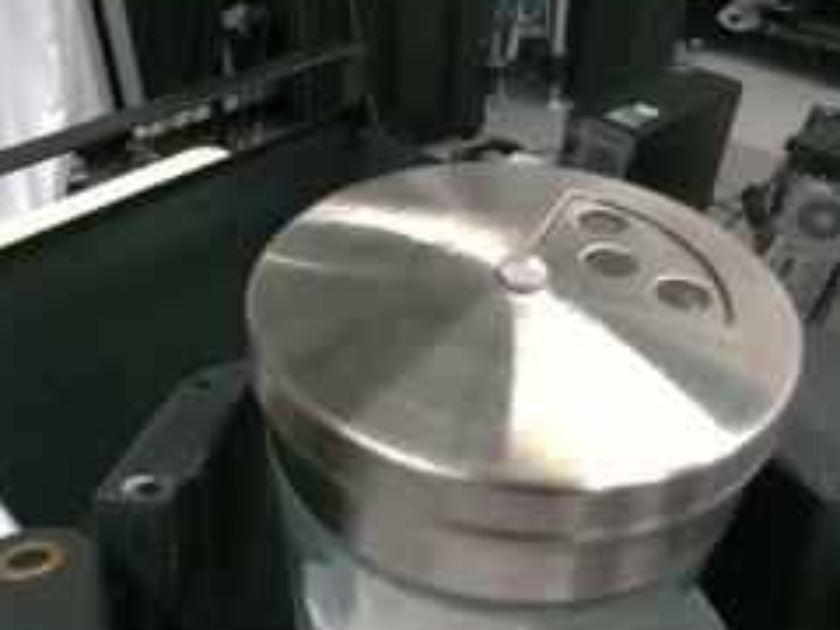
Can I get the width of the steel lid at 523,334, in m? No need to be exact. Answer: It's about 0.04m across.
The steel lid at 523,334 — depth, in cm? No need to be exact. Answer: Somewhere near 5cm.
